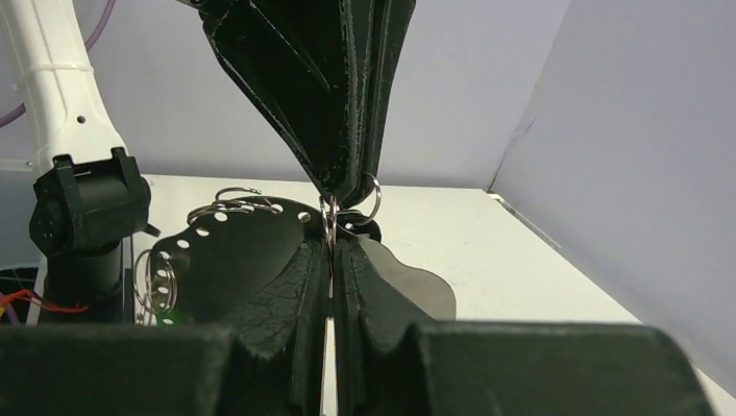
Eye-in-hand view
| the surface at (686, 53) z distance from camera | 70 centimetres. |
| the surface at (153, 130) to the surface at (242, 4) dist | 60 centimetres. |
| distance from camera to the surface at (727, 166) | 66 centimetres. |
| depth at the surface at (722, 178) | 66 centimetres. |
